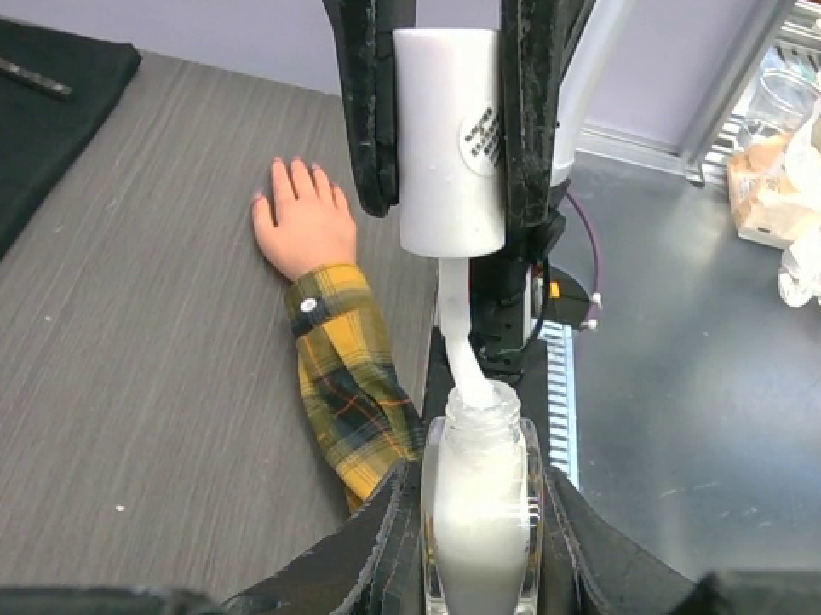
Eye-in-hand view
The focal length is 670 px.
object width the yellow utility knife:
not in view
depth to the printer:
can't see any printer
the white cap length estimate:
3.0 cm
